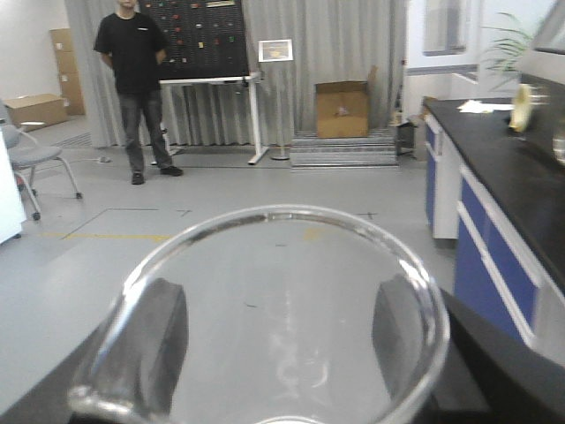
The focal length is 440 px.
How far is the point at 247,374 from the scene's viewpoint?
0.366 ft

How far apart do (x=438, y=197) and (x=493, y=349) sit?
7.701 feet

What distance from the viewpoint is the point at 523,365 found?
0.074 meters

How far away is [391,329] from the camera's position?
0.333 ft

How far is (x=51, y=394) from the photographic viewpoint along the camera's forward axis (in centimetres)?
7.4

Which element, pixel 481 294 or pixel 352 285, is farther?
pixel 481 294

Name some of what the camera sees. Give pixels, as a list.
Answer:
- beaker (266,292)

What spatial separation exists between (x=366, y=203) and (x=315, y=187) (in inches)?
21.37

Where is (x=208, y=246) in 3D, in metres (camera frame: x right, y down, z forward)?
(-0.020, 0.013, 0.117)

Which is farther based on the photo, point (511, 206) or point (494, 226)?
point (494, 226)

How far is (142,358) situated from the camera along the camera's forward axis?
9.0 cm

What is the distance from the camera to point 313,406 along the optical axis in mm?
109

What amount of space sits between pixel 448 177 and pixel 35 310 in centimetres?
211.3

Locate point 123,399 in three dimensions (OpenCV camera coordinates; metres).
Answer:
(-0.029, 0.036, 0.079)

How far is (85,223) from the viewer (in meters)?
3.125

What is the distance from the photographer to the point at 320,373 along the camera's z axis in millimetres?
110

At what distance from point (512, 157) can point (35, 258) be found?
256.9 centimetres

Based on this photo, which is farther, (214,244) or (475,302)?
(475,302)
